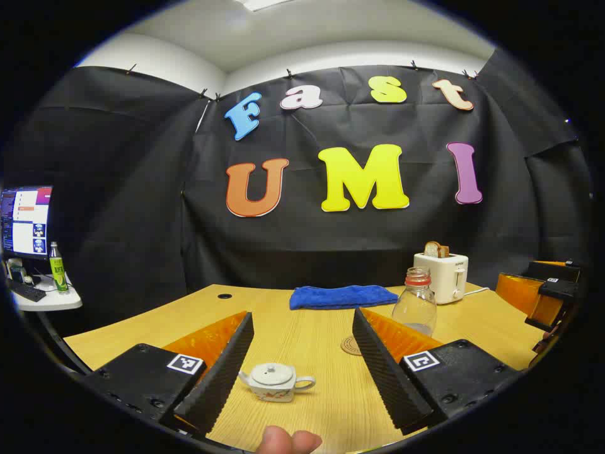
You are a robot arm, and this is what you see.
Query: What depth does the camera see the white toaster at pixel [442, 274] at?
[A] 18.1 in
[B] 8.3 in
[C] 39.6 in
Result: [A]
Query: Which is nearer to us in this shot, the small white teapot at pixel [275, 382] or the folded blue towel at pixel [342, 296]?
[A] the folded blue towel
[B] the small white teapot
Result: [B]
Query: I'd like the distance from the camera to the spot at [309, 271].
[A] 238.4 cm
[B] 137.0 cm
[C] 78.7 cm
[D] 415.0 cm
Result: [C]
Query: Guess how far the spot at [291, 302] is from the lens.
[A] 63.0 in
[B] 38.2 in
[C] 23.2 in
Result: [C]
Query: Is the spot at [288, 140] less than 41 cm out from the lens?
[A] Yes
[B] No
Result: [B]
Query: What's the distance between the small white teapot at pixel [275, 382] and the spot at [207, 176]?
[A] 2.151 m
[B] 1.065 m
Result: [B]
